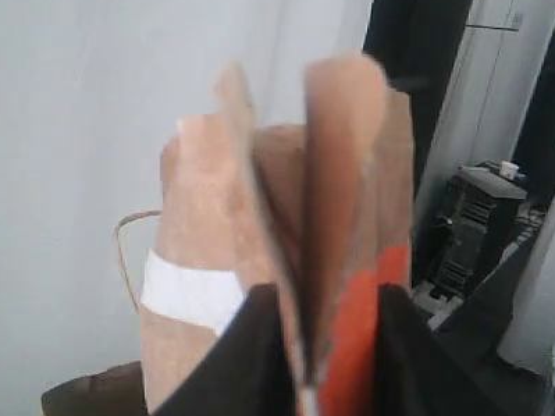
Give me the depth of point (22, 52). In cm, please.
Looks like 46.5 centimeters.
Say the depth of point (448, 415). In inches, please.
I'd say 3.1 inches.
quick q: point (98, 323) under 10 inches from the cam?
No.
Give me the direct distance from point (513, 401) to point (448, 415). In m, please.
About 1.958 meters.
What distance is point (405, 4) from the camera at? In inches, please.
Somewhere near 72.5 inches.
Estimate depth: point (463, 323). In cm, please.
About 218.2 centimeters from the camera.
